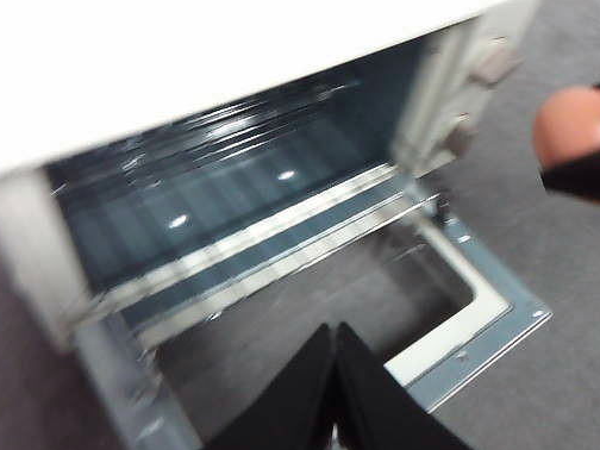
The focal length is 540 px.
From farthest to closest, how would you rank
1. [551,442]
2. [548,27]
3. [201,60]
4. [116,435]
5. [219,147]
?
[548,27] > [219,147] > [551,442] > [116,435] > [201,60]

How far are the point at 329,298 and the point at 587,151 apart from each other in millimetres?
293

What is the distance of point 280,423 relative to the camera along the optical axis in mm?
82

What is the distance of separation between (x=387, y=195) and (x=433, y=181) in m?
0.094

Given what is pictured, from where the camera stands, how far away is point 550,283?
1.531ft

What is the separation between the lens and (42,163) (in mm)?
221

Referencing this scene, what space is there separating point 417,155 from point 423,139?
0.069 feet

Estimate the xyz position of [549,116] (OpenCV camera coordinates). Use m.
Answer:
(0.082, -0.036, 0.172)

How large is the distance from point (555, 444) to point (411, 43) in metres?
0.304

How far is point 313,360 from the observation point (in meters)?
0.102

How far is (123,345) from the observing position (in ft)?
1.175

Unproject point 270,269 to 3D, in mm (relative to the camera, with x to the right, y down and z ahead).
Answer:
(-21, 32, 394)

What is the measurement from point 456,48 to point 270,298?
0.228m

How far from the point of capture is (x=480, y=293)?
407 millimetres

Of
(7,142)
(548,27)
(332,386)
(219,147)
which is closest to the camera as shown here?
(332,386)

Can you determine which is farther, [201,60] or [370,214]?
[370,214]

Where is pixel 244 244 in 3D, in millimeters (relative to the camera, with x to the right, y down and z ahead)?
(-39, 14, 387)

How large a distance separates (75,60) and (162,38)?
42 mm

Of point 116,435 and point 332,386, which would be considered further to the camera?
point 116,435

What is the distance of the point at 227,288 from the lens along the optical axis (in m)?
0.388

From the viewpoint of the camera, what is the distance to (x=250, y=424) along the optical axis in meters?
0.083

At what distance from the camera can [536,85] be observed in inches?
24.86
